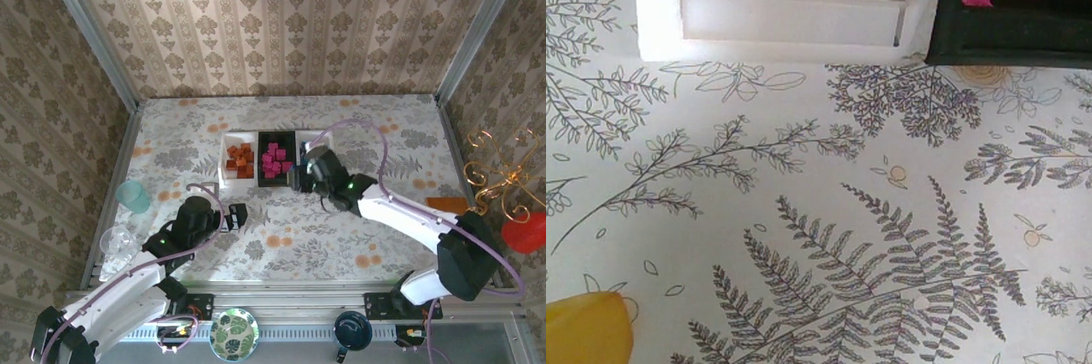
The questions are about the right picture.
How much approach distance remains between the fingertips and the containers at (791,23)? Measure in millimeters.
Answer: Approx. 133 mm.
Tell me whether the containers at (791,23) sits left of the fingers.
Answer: Yes
